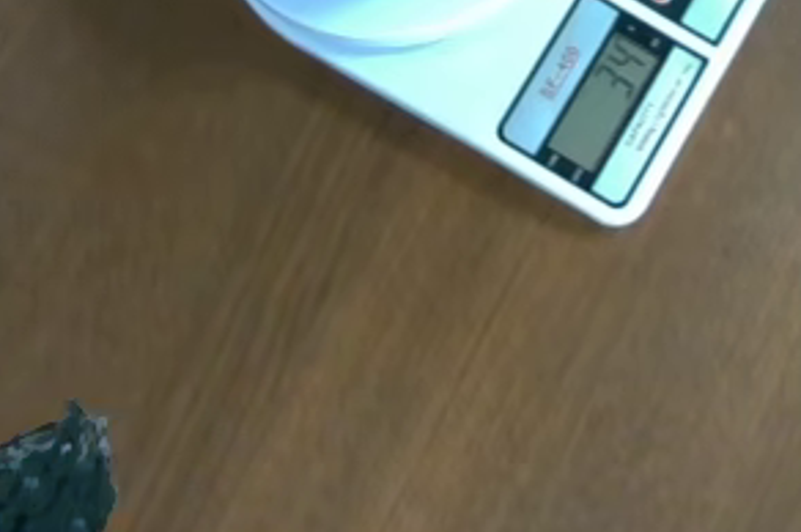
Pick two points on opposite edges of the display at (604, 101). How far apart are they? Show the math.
Real size ≈ 5.2 cm
Opposite edges: (569, 161), (638, 45)
Size in the image = √((638 - 569)² + (161 - 45)²) = 135 px
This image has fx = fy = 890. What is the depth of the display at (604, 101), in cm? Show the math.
Depth = focal length × real size / size in the image = 890 × 5.2 / 135 = 34.3 cm
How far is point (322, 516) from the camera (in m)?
0.33
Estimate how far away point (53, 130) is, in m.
0.37
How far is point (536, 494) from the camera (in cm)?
32.8
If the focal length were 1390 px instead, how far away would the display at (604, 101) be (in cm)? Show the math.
Depth = focal length × real size / size in the image = 1390 × 5.2 / 135 = 53.5 cm
